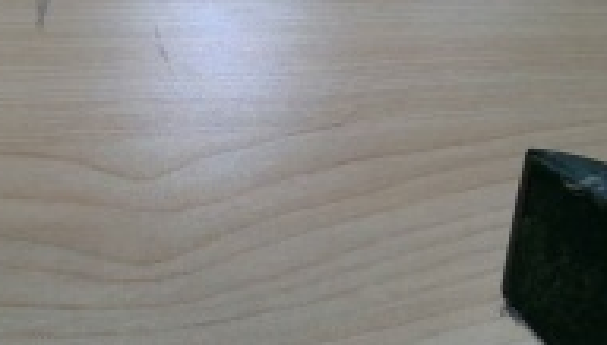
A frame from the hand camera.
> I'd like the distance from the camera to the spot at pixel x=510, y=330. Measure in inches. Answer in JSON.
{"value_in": 6.1}
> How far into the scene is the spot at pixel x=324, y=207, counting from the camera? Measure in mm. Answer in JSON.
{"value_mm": 168}
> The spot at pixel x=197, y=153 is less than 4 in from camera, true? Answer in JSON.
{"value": false}
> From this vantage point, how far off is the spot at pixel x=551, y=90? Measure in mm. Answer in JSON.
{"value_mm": 222}
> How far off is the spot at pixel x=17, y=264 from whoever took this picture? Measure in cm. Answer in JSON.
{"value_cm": 13.6}
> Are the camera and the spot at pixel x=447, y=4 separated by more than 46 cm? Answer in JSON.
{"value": false}
